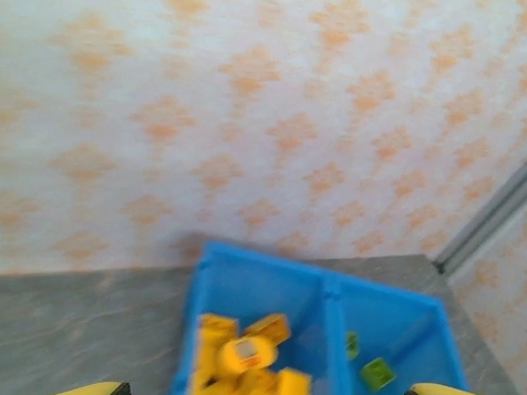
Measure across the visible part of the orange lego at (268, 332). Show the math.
Actual size ~ 3.8 cm
Edge pixels: (262, 319), (276, 346)
Size in the image = sqrt((276 - 262)**2 + (346 - 319)**2) = 30 px
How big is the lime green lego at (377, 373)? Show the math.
Actual size ~ 3.8 cm
Edge pixels: (365, 383), (388, 365)
Size in the image = sqrt((388 - 365)**2 + (383 - 365)**2) = 29 px
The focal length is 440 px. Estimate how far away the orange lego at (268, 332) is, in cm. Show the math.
Depth = focal length * actual size / size in the image = 440 * 3.8 / 30 = 55.7 cm
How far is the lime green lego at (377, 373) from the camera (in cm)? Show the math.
Depth = focal length * actual size / size in the image = 440 * 3.8 / 29 = 57.7 cm
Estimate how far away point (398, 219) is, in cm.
67.8
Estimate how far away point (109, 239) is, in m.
0.52
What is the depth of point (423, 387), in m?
0.09
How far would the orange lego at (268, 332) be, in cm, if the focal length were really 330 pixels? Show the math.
Depth = focal length * actual size / size in the image = 330 * 3.8 / 30 = 41.8 cm
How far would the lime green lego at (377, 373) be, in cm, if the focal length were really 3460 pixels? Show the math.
Depth = focal length * actual size / size in the image = 3460 * 3.8 / 29 = 453.4 cm
